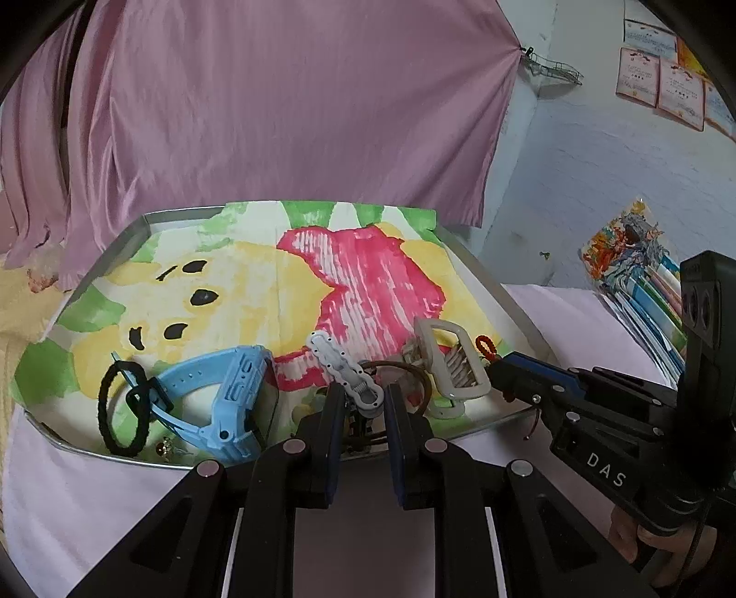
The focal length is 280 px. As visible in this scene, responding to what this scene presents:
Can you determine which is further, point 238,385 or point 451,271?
point 451,271

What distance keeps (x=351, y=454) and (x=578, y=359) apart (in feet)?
0.900

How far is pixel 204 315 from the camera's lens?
0.594 feet

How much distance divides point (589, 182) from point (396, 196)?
78.2 cm

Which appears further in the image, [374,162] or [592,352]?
[374,162]

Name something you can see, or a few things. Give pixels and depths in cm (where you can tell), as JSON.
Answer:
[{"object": "black hair tie", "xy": [122, 409]}, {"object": "white beaded hair clip", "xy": [342, 368], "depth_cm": 13.8}, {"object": "blue watch", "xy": [229, 395], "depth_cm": 10.1}, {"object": "metal tray", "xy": [492, 285], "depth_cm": 24.6}]

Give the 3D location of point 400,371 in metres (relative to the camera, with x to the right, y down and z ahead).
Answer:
(0.021, 0.029, 0.159)

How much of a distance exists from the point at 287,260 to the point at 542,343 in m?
0.231

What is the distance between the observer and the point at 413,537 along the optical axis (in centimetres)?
10.8

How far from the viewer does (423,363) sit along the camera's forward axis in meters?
0.152

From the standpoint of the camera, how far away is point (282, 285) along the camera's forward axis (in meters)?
0.225

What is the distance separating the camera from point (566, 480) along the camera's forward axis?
0.453ft

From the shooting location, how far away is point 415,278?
10.66 inches

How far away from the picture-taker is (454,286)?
273 millimetres

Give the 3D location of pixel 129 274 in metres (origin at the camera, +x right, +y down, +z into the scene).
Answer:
(-0.212, -0.042, 0.188)

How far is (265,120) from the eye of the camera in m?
0.635

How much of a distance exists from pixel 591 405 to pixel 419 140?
97.6cm

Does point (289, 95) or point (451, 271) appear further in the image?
point (289, 95)
